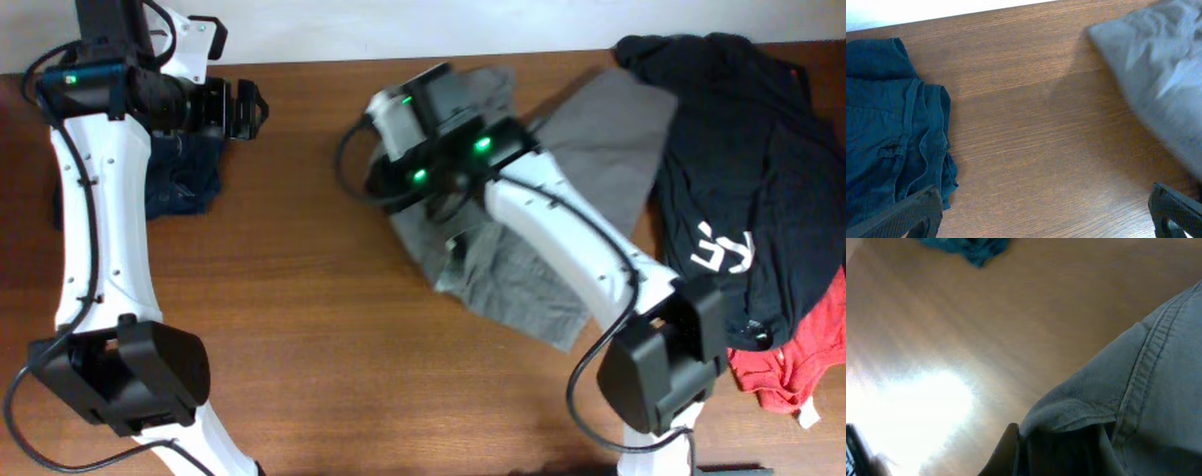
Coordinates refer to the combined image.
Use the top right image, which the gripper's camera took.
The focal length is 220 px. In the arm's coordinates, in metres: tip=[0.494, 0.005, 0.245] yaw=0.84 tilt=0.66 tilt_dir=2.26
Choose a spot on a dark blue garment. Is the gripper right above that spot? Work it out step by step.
Dark blue garment: at (874, 132)
Going straight down, the gripper lands at: (1027, 171)
Gap right in the picture ≈ -0.210 m
Gap up in the picture ≈ 0.052 m
Picture right, in the arm's axes = (cos(yaw), sin(yaw)) = (cos(0.84), sin(0.84)) = (0.667, 0.745)
Picture up, in the arm's axes = (-sin(yaw), cos(yaw)) = (-0.745, 0.667)
Move = gap right × picture right + gap up × picture up = -0.210 × (0.667, 0.745) + 0.052 × (-0.745, 0.667) = (-0.179, -0.122) m
Goal = tip + move = (0.494, 0.005) + (-0.179, -0.122) = (0.315, -0.117) m
Distance to move = √((-0.179)² + (-0.122)²) = 0.217 m
Lined up (within 0.02 m)? 0.217 ≥ 0.02, so no
